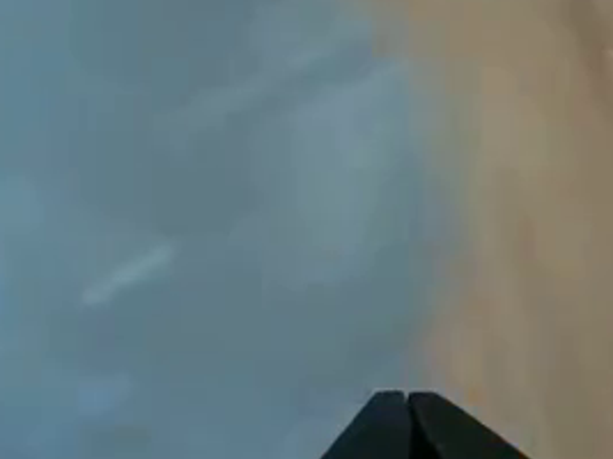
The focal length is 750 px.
Estimate how far the surface at (352, 448) lies from the surface at (5, 214) in the physical scene.
0.237 m
Estimate how far the surface at (207, 150) lies from the surface at (235, 310) in the physical scene.
0.070 m
Estimate how far the surface at (464, 138) lies from the surface at (205, 164) in the physical scene.
0.108 m
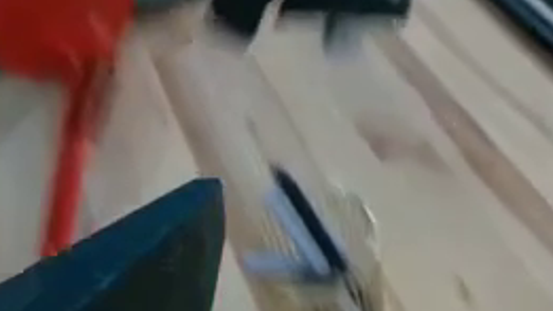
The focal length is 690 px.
Estimate how far the surface at (363, 136) lies from the surface at (62, 227) in the physical scene.
0.256 m
Estimate how far the surface at (446, 193) lies from the surface at (282, 246) in the physical scene.
0.173 m
Estimate how far the surface at (206, 140) lies from the surface at (164, 22) in the physical scene.
0.200 m
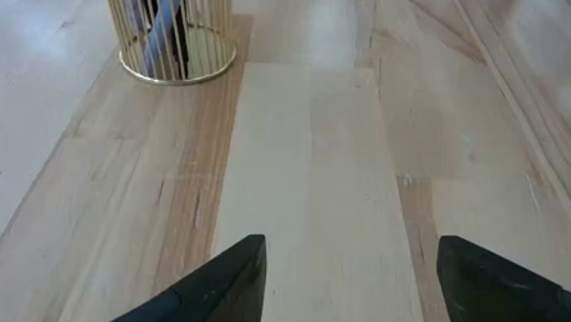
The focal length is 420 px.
Estimate how far the surface at (497, 126) lies from the surface at (398, 274) in the physical scene.
0.141 m
Estimate how far the surface at (395, 133) lies from the surface at (335, 232) in the physical scene.
0.088 m
Estimate how far the surface at (419, 287) lies from the surface at (73, 119) in the physical scene.
0.215 m
